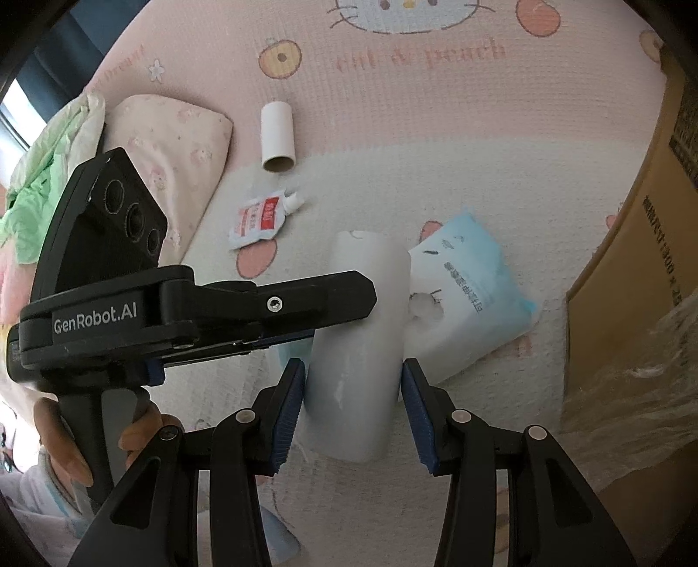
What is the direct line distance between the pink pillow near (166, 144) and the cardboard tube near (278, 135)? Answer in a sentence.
As the crow flies, the pink pillow near (166, 144) to the cardboard tube near (278, 135) is 20 cm.
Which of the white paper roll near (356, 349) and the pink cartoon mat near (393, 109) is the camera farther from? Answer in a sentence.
Of the white paper roll near (356, 349) and the pink cartoon mat near (393, 109), the camera is farther from the pink cartoon mat.
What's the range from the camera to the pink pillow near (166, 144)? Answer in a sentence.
The pink pillow near (166, 144) lies at roughly 31 cm from the camera.
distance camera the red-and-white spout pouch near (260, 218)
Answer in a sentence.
Seen from the camera, the red-and-white spout pouch near (260, 218) lies at a depth of 31 cm.
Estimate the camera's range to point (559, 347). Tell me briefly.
Point (559, 347) has a depth from the camera of 17 cm.
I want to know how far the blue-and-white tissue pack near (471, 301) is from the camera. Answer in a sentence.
The blue-and-white tissue pack near (471, 301) appears at a camera distance of 17 cm.
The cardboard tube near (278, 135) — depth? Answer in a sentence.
In camera coordinates, the cardboard tube near (278, 135) has a depth of 32 cm.
